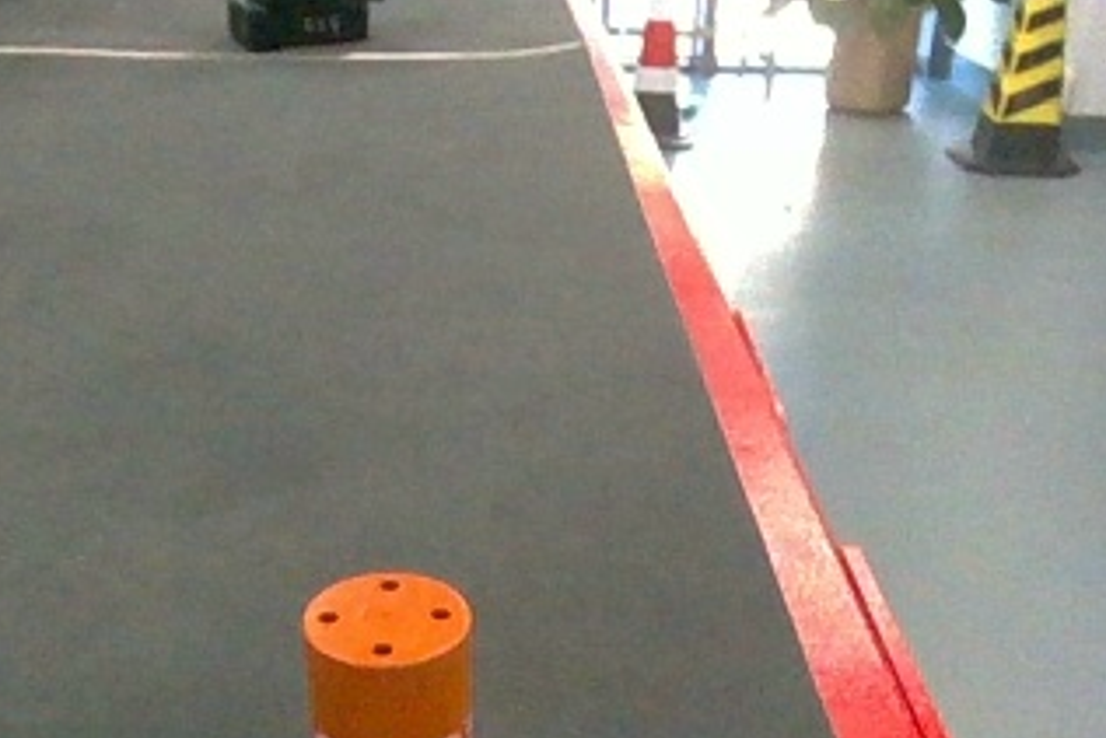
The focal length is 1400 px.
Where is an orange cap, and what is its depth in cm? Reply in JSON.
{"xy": [386, 725], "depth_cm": 36.1}
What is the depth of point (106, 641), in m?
0.50
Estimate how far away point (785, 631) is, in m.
0.51
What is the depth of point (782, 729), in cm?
45.8
